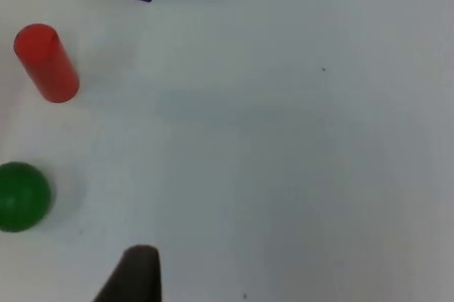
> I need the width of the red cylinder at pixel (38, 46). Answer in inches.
1 inch.
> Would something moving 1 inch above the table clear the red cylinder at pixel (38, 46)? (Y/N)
N.
